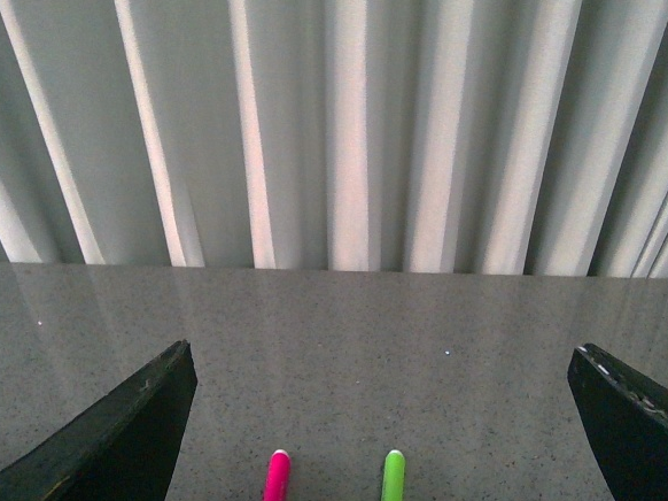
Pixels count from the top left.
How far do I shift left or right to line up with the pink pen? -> About 56 millimetres to the left, I think.
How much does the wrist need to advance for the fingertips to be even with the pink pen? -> 143 millimetres forward.
